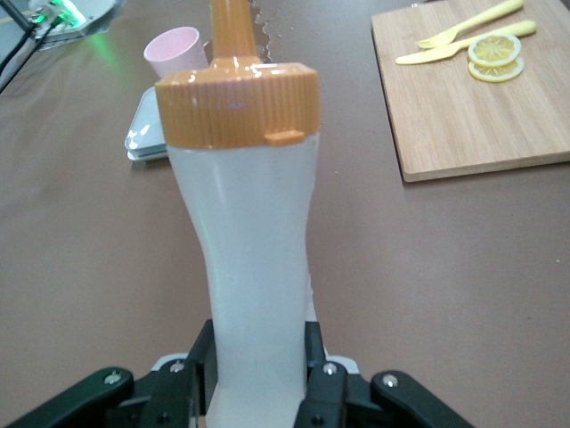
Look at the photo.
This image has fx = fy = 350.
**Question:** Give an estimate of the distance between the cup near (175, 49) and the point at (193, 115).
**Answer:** 438 millimetres.

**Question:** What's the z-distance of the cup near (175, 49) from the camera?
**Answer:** 460 millimetres.

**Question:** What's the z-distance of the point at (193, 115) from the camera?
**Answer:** 90 millimetres.

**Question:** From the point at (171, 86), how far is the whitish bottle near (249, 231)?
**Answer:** 45 millimetres.

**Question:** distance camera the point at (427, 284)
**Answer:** 319 millimetres.

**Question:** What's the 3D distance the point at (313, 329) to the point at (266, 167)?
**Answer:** 83 millimetres.

